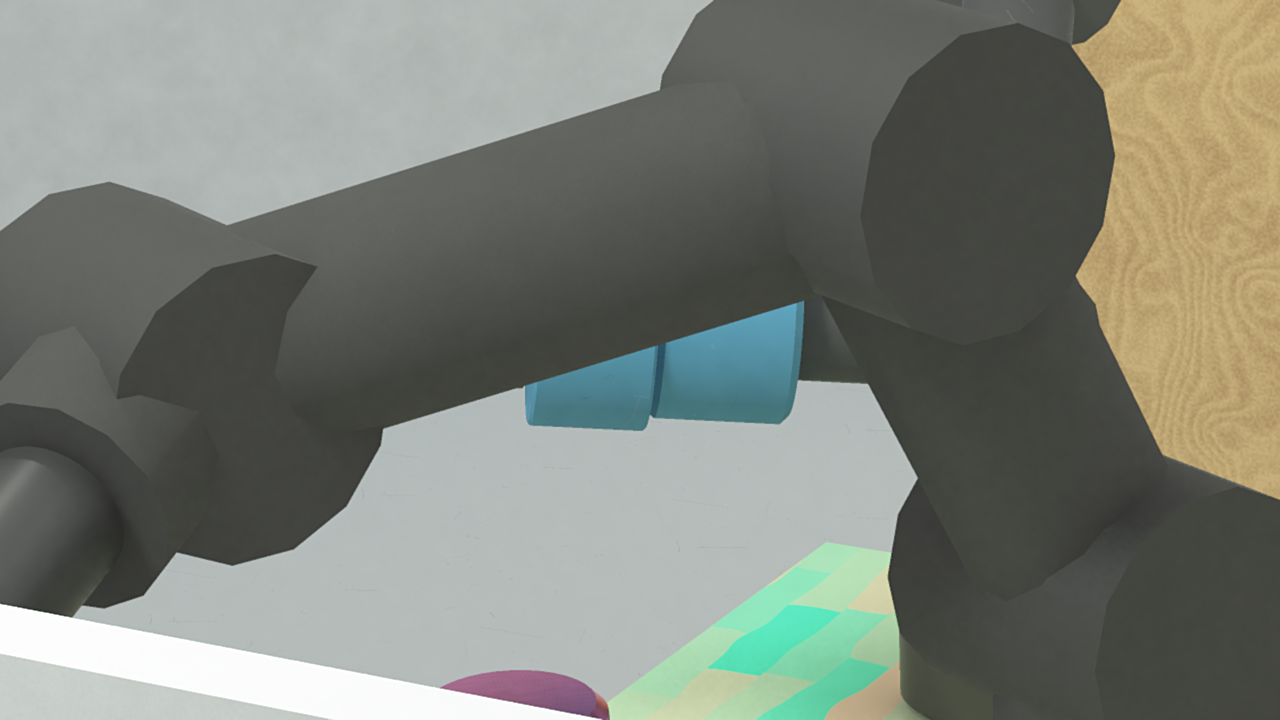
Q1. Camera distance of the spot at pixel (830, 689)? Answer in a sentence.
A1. I'd estimate 1.69 metres.

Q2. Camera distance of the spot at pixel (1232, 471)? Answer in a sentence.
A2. I'd estimate 2.33 metres.

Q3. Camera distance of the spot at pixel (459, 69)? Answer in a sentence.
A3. I'd estimate 4.23 metres.

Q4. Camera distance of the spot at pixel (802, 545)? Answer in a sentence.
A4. I'd estimate 3.75 metres.

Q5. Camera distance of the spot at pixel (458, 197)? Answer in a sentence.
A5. I'd estimate 1.16 metres.

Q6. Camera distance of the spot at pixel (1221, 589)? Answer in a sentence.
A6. I'd estimate 1.23 metres.

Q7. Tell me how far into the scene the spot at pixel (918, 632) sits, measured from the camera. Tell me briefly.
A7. Estimated at 1.28 metres.

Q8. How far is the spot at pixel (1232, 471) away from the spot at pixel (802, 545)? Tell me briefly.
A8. Approximately 1.43 metres.

